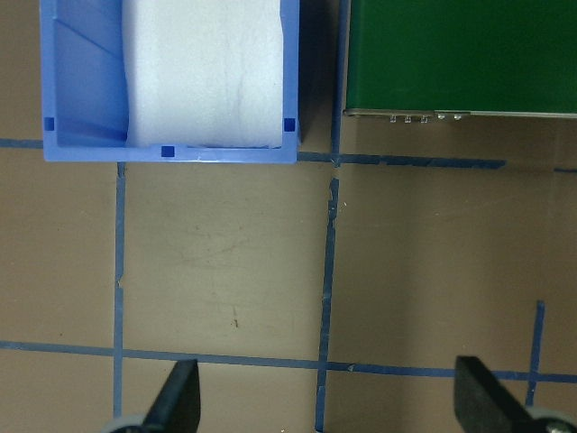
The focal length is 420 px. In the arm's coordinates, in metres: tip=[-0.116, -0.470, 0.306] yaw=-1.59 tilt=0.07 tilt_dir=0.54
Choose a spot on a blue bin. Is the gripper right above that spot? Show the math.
Blue bin: at (85, 99)
Going straight down, the gripper lands at: (314, 253)
Error right in the image ≈ -0.200 m
Error up in the image ≈ 0.153 m
Image right, in the arm's axes = (cos(yaw), sin(yaw)) = (cos(-1.59), sin(-1.59)) = (-0.019, -1.000)
Image up, in the arm's axes = (-sin(yaw), cos(yaw)) = (1.000, -0.019)
Move = error right × image right + error up × image up = -0.200 × (-0.019, -1.000) + 0.153 × (1.000, -0.019) = (0.157, 0.197) m
New position = tip + move = (-0.116, -0.470) + (0.157, 0.197) = (0.041, -0.273) m
Length of the move = √(0.157² + 0.197²) = 0.252 m
Lined up (within 0.02 m)? 0.252 ≥ 0.02, so no
